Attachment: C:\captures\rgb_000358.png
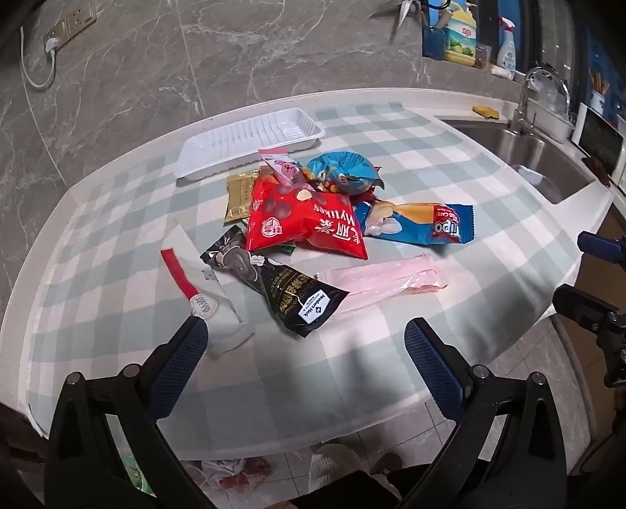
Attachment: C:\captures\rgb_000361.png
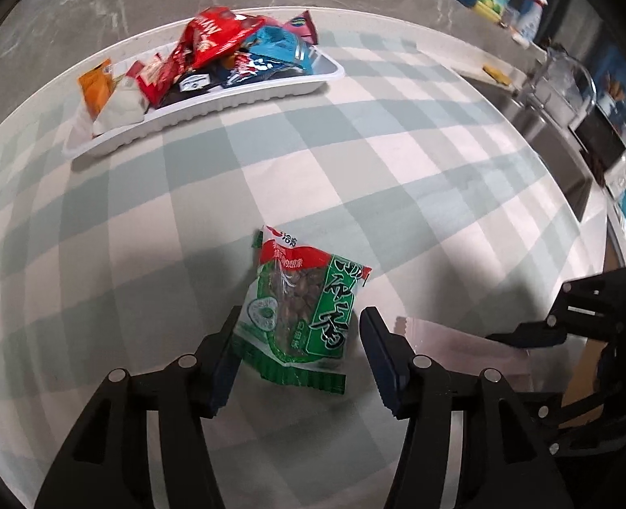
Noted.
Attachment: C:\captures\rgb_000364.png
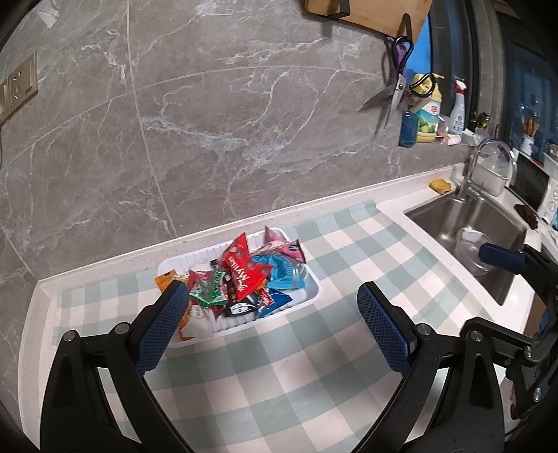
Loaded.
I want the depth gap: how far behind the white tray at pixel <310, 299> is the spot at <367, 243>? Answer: Around 13.2 cm
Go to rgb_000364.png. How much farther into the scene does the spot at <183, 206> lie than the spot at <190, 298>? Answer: Around 7.8 cm
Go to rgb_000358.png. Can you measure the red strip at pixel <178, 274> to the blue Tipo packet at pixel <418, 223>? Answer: Around 25.3 cm
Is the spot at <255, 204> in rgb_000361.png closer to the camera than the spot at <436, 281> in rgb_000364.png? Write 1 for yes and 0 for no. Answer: 1
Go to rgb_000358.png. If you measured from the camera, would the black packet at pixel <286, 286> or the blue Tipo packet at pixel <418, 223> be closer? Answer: The black packet
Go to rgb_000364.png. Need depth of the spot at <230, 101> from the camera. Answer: Around 30.9 cm
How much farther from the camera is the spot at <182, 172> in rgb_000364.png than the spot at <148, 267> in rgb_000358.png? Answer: 7.8 cm
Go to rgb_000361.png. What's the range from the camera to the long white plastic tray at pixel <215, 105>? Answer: Around 17.4 cm
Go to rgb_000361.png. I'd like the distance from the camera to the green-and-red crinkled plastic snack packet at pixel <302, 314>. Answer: Around 11.8 cm
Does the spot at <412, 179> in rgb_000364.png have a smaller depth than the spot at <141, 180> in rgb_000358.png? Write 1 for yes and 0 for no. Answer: 0
